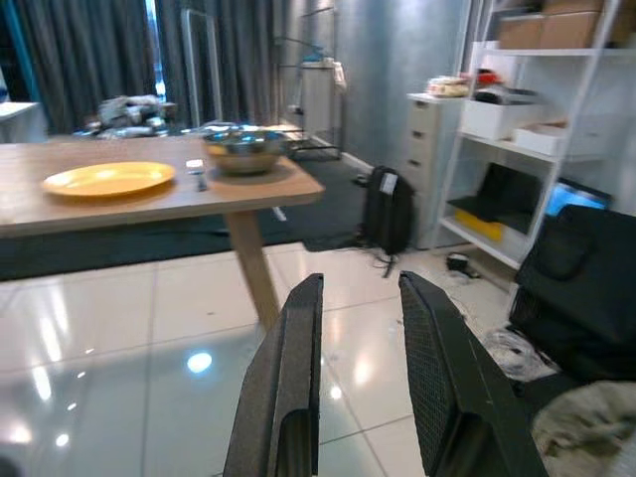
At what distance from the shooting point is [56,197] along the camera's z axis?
65.0 cm

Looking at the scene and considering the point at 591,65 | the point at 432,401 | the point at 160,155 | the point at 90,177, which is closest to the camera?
the point at 432,401

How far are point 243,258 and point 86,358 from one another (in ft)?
2.613

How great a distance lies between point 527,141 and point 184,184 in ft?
4.013

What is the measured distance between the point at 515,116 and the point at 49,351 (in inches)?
71.82

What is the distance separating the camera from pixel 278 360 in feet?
0.242

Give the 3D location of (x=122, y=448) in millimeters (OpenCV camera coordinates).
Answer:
(-479, 521, 971)

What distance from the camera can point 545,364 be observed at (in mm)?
1248

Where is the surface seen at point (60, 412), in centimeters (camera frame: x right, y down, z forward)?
(-69.1, 47.4, 106.1)

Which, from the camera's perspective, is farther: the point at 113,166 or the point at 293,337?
the point at 113,166

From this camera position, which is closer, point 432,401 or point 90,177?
point 432,401

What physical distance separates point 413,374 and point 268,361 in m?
0.033

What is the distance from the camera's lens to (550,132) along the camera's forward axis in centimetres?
135.5

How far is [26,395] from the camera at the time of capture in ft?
3.654

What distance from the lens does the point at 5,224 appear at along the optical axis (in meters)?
0.541

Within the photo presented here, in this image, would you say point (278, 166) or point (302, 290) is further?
point (278, 166)

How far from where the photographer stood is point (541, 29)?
133.3 cm

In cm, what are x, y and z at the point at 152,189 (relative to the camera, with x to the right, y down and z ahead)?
(-28.8, -7.9, 68.9)

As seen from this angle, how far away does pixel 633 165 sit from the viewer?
52.60 inches

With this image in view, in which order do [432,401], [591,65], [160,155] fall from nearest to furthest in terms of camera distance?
[432,401], [160,155], [591,65]

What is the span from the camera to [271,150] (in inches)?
29.90

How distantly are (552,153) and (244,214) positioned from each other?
43.13 inches

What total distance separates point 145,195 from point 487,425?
68.3 cm
